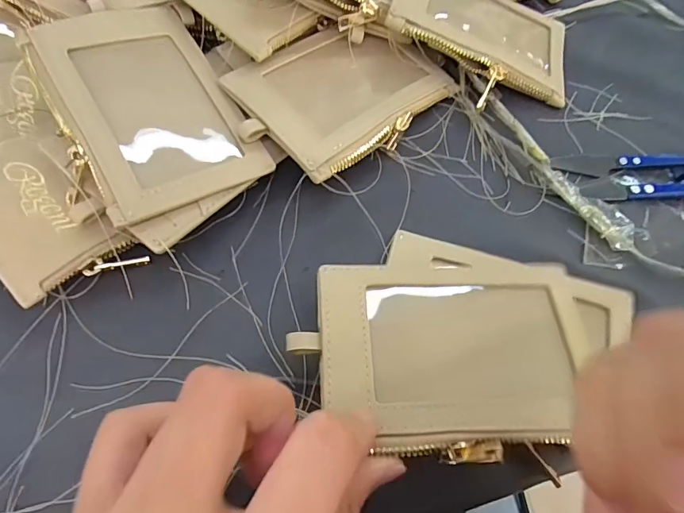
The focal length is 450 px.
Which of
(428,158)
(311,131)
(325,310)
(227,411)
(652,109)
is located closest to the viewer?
(227,411)

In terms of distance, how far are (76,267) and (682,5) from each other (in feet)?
1.297

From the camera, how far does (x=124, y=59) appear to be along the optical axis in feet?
0.691

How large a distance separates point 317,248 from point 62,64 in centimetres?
13.9

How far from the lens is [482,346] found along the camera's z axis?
177 mm

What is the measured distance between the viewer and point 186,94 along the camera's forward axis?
0.213 metres

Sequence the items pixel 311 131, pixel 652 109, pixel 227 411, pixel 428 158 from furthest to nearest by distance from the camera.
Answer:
1. pixel 652 109
2. pixel 428 158
3. pixel 311 131
4. pixel 227 411

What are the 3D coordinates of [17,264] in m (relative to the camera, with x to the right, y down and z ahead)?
(-0.132, 0.003, 0.183)

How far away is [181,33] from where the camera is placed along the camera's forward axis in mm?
228

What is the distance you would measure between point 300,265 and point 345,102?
8.7 cm

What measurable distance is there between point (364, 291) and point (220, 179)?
83 millimetres

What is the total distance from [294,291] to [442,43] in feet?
0.500

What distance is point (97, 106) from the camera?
0.637ft

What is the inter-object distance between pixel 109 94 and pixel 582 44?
27.2cm

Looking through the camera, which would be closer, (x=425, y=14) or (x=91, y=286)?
(x=91, y=286)

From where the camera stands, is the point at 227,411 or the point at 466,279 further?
the point at 466,279

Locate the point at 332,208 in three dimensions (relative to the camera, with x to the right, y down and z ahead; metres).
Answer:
(-0.004, -0.024, 0.220)

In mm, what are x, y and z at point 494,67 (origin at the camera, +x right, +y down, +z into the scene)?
(82, -102, 241)

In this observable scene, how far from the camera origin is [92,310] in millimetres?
192

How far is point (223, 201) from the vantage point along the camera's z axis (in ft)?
0.657

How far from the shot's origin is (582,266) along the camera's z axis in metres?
0.209

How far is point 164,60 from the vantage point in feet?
0.714
